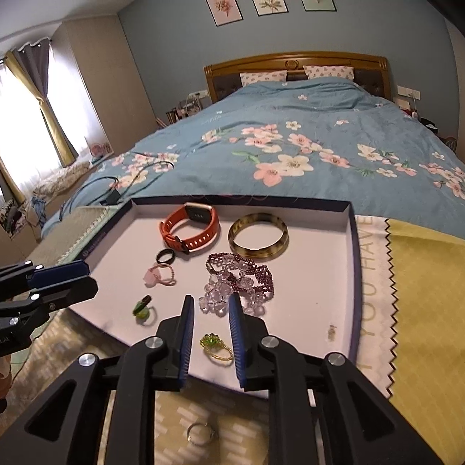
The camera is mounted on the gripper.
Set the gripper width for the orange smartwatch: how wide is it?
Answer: Approx. 0.07 m.
